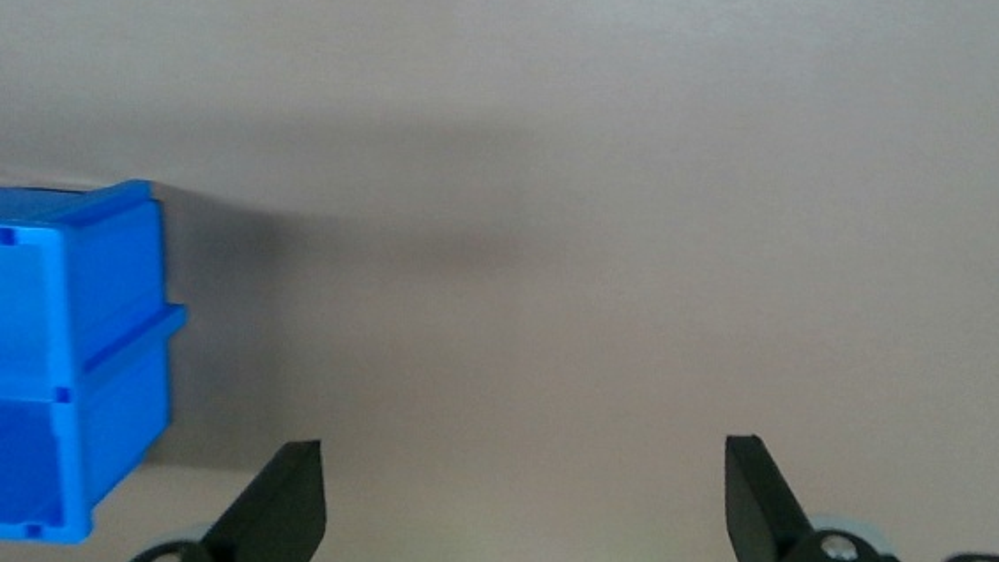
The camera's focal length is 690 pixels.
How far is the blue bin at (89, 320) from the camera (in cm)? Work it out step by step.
Physical size ≈ 24.2 cm
Opposite edges: (92, 191), (92, 508)
Size in the image = 508 − 191 = 317 px
Depth = focal length × physical size / size in the image = 690 × 24.2 / 317 = 52.7 cm
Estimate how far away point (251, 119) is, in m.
0.588
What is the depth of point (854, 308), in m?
0.621
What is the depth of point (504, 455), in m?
0.663
